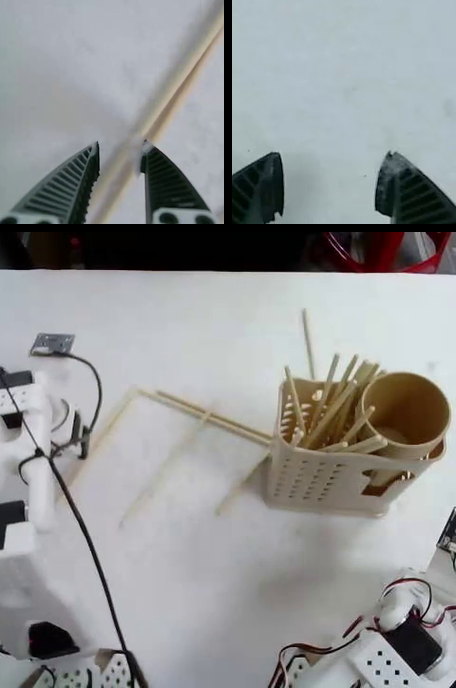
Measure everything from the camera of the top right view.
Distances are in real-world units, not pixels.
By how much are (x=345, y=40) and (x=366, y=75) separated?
0.018m

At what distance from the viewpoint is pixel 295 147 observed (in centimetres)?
17.1

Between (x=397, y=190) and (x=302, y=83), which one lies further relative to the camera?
(x=302, y=83)

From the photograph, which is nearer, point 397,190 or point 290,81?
point 397,190

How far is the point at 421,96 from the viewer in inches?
7.46

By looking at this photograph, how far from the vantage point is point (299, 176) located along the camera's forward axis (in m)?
0.169

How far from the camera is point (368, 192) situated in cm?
17.7

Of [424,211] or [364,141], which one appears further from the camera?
[364,141]

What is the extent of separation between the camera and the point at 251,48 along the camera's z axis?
0.176 meters

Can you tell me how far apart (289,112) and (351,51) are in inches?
1.56

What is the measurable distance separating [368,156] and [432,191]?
64mm

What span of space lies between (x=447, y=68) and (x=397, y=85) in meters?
0.027

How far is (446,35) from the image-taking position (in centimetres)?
20.1

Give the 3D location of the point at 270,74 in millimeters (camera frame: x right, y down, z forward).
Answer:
(-31, -16, 176)

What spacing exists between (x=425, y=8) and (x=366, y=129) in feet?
0.221

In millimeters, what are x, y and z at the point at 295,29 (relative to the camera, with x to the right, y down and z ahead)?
(-21, -36, 183)

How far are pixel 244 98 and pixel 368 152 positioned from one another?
5.6 centimetres

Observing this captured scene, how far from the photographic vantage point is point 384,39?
0.632ft

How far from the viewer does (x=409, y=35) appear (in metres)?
0.196

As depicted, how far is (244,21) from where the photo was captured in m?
0.178

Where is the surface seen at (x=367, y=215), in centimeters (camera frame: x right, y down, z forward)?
(0.9, 4.2, 17.2)
